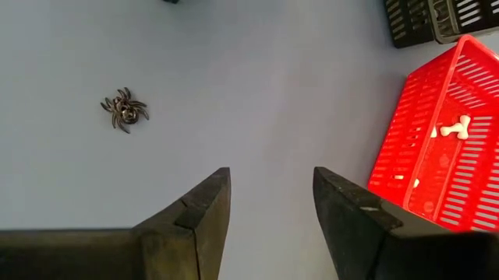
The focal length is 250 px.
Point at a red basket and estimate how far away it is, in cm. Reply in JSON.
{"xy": [437, 162], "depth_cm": 25.4}
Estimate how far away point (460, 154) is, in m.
0.259
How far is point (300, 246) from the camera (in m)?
0.218
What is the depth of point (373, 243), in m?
0.065
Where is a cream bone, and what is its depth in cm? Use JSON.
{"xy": [454, 127], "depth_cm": 25.7}
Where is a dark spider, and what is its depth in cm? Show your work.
Position in the image: (124, 110)
Opposite edges: (111, 119), (137, 101)
Span in pixels = √((137 - 111)² + (119 - 101)²) = 32 px
True span ≈ 2.3 cm
Distance from the camera = focal length · true span / span in pixels = 250 · 2.3 / 32 = 18.0 cm
